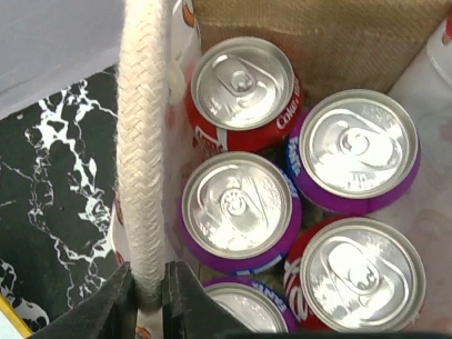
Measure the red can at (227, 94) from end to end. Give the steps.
Actual size ≈ 6.0 cm
Edges: (186, 96), (302, 93)
Size in pixels = √((302 - 186)² + (96 - 93)²) = 116 px
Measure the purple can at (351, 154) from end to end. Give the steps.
Actual size ≈ 6.1 cm
Edges: (296, 186), (411, 120)
Size in pixels = √((411 - 296)² + (186 - 120)²) = 133 px
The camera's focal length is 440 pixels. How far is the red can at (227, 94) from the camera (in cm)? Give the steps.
Depth = focal length × actual size / size in pixels = 440 × 6.0 / 116 = 22.8 cm
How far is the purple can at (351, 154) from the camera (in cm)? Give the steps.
Depth = focal length × actual size / size in pixels = 440 × 6.1 / 133 = 20.2 cm
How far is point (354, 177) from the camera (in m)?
0.20
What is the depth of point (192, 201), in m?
0.22
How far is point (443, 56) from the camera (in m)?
0.20
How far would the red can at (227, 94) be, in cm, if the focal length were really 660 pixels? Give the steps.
Depth = focal length × actual size / size in pixels = 660 × 6.0 / 116 = 34.1 cm
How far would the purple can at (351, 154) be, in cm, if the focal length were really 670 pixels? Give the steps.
Depth = focal length × actual size / size in pixels = 670 × 6.1 / 133 = 30.7 cm
